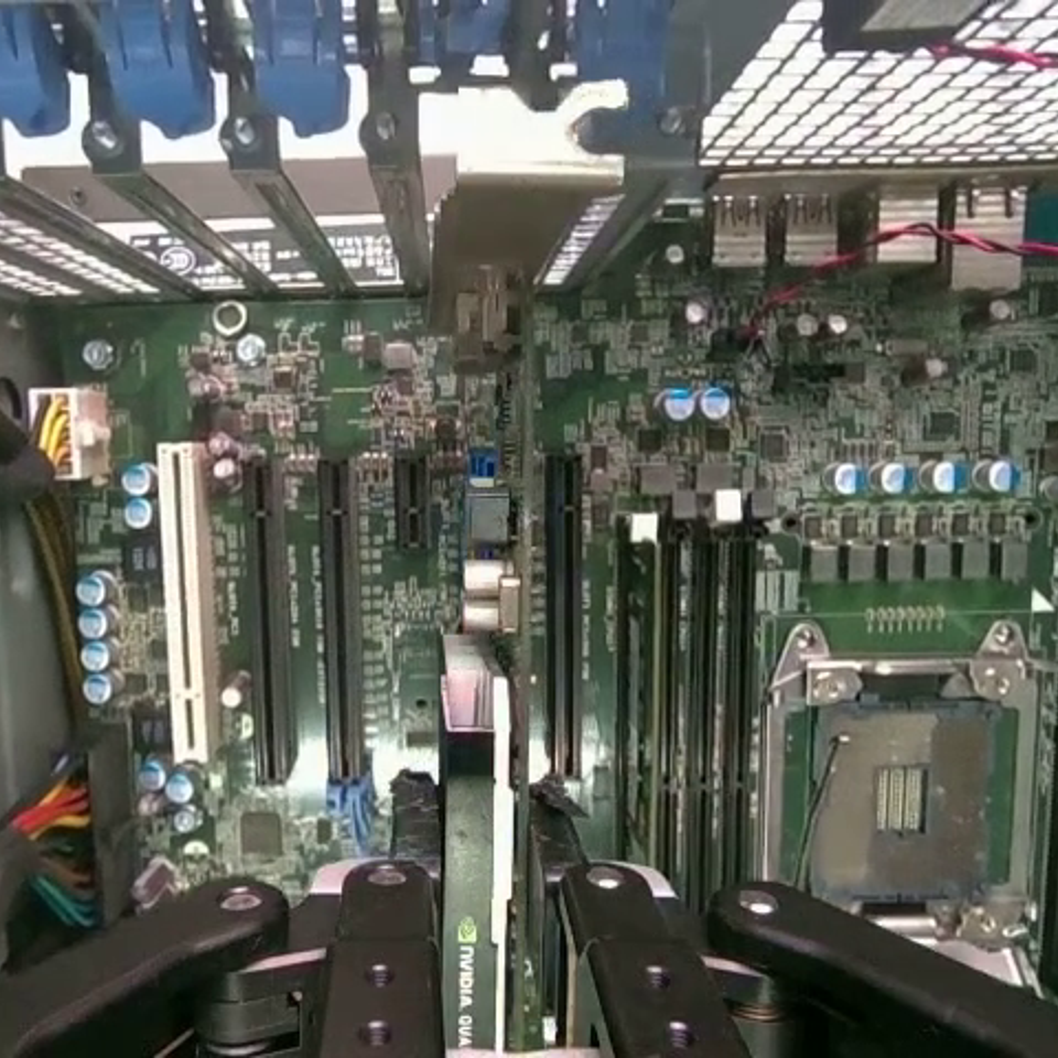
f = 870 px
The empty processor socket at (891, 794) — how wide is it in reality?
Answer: 4.5 cm
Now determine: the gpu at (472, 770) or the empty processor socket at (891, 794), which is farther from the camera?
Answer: the empty processor socket
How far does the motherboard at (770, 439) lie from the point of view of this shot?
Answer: 23.5 cm
